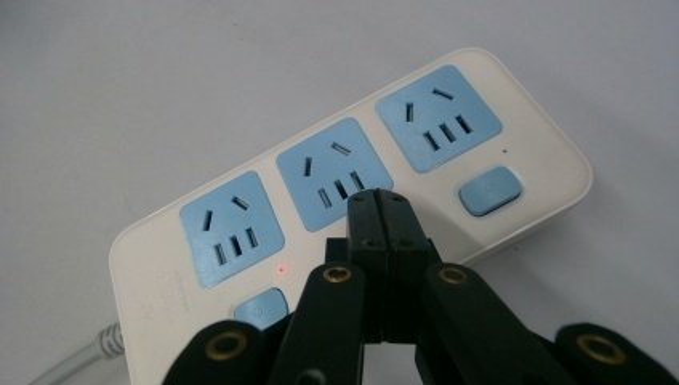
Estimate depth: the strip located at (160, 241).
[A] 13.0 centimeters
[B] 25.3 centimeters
A
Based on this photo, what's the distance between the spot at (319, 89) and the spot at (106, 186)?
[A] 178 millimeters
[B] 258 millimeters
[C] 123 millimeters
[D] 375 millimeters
C
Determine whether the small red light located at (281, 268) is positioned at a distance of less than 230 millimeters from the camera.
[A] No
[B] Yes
B
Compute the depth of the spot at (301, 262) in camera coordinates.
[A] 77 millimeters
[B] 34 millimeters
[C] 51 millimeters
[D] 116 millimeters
D
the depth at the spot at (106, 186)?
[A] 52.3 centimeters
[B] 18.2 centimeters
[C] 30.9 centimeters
B
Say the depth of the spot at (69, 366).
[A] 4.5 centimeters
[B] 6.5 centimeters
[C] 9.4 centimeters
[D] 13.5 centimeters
D
